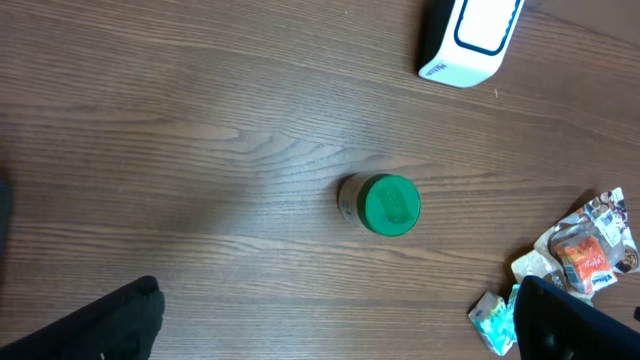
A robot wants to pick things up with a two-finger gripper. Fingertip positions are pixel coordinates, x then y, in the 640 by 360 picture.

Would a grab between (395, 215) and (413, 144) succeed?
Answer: No

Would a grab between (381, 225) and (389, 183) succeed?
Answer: No

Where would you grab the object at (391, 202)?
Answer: [[372, 240], [388, 166]]

